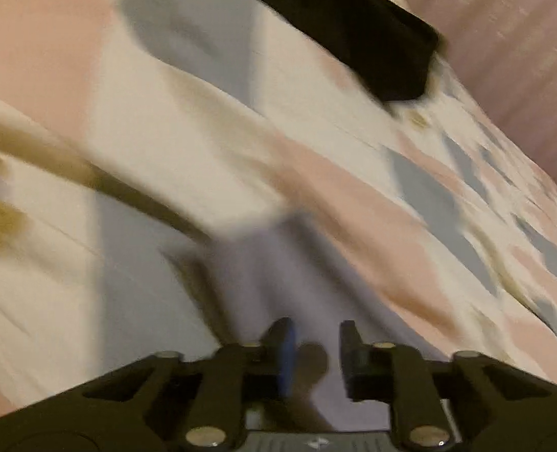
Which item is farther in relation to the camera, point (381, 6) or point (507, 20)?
point (507, 20)

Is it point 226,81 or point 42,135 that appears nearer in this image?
point 42,135

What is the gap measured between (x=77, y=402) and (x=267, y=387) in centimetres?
4.8

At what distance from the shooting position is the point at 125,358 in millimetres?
116

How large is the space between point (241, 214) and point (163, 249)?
49 millimetres

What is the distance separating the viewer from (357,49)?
35.3cm

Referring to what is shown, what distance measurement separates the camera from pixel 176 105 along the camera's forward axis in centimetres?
20.4

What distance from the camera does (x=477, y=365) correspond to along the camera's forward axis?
8.1 centimetres

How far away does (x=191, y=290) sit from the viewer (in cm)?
14.9

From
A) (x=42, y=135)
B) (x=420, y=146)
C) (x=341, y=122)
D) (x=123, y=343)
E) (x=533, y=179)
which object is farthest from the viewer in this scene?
(x=533, y=179)

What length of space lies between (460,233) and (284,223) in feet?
0.733

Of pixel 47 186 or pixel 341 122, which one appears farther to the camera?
pixel 341 122

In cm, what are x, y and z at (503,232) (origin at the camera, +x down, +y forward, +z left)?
(0.8, 49.1, -32.7)

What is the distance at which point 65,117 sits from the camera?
6.06 inches

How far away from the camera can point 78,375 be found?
103 millimetres

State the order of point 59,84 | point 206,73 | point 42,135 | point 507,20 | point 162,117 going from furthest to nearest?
point 507,20 > point 206,73 > point 162,117 > point 59,84 > point 42,135

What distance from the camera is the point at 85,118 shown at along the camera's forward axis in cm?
16.1

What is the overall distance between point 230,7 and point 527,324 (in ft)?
1.388

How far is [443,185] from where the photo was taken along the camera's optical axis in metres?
0.414

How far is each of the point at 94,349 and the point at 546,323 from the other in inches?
19.25

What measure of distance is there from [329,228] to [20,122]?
17.6 centimetres

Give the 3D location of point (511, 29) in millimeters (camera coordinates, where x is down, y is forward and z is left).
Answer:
(-955, 1387, -1074)

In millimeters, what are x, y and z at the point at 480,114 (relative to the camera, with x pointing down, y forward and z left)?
(-356, 1037, -621)
